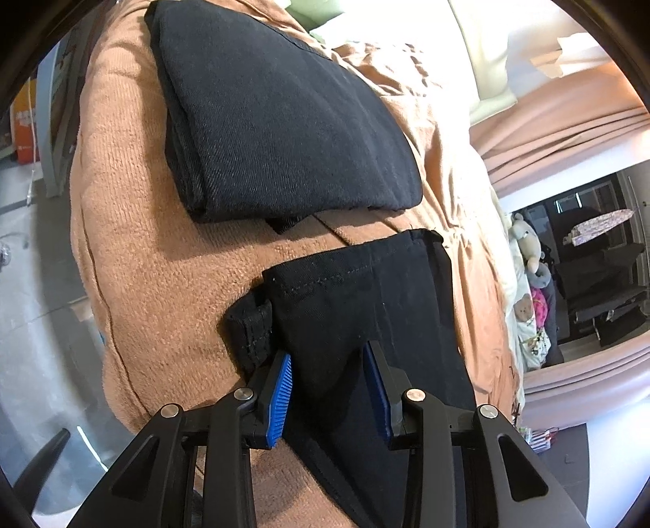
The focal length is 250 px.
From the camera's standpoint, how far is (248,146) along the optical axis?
0.089 m

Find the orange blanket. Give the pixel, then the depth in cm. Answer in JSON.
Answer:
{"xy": [163, 284], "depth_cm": 8.2}

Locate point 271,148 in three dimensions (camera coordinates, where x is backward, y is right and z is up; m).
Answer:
(-0.099, -0.025, 0.059)

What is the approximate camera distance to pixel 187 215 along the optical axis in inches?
3.71

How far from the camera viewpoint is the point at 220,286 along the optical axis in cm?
9.9

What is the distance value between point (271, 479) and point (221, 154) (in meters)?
0.140

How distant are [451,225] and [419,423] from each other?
1.674ft

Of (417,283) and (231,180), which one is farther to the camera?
(417,283)

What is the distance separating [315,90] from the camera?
0.161 meters

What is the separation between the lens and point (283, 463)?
0.096 meters

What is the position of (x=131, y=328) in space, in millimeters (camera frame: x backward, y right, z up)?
(-72, -74, -18)

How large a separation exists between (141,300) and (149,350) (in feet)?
0.063

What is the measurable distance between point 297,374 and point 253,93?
0.146 meters

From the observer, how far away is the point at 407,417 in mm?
69

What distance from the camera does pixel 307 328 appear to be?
4.55 inches

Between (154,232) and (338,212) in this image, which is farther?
(338,212)

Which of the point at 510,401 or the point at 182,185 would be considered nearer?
the point at 182,185

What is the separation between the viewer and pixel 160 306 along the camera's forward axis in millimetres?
80
